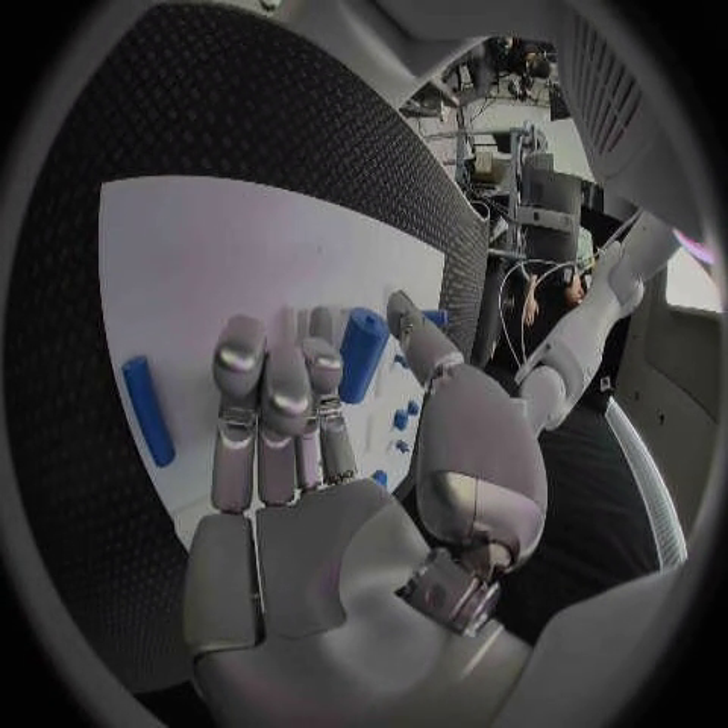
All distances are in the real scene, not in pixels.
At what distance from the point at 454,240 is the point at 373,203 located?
23.8cm

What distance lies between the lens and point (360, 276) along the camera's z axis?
0.606 feet

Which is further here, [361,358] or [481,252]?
[481,252]

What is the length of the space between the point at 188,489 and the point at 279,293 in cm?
13.3

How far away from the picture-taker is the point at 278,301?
0.134 metres

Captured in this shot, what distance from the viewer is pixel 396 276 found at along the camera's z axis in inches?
8.80

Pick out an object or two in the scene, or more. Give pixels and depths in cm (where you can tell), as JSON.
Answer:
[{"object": "short blue cylinder", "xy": [363, 352], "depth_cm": 15.8}, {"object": "slimmer blue bar", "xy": [147, 410]}]

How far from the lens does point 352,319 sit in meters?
0.154

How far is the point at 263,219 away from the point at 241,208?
0.050ft

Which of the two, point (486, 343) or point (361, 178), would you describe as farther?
point (486, 343)

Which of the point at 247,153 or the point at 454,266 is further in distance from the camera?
the point at 454,266

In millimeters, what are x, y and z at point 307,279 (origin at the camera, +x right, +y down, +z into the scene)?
(-40, -49, 146)

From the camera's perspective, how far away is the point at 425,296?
0.286 meters

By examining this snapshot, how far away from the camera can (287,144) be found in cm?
10.5

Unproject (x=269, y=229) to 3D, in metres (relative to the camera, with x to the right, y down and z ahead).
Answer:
(-0.059, -0.069, 0.116)

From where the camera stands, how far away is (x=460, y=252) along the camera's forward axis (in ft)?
1.221

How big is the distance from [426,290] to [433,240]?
64 millimetres

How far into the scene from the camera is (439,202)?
0.270 meters
